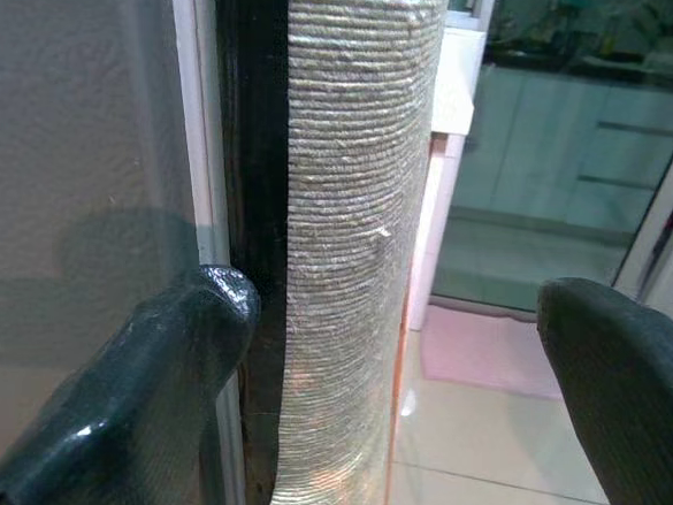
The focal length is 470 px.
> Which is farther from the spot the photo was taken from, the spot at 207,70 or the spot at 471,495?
the spot at 471,495
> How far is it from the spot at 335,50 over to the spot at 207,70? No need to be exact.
That's roughly 22 mm.
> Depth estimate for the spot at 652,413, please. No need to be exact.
Roughly 63 mm.
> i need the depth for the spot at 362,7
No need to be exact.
Depth: 77 mm.
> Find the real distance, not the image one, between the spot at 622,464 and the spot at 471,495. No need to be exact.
My estimate is 999 mm.
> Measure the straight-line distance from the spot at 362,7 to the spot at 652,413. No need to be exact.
Looks like 76 mm.
